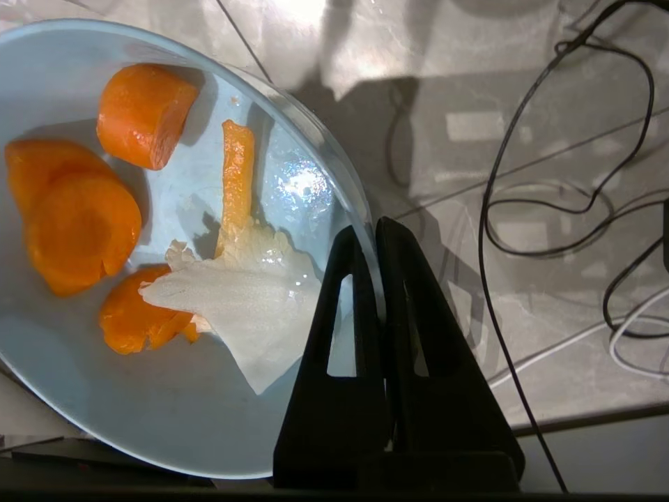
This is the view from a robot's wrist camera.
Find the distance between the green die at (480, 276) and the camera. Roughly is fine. I don't see the green die anywhere in the frame.
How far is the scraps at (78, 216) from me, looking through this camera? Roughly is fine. About 13 centimeters
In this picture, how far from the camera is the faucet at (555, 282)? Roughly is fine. I'd need a view that shows the faucet, and this one doesn't.
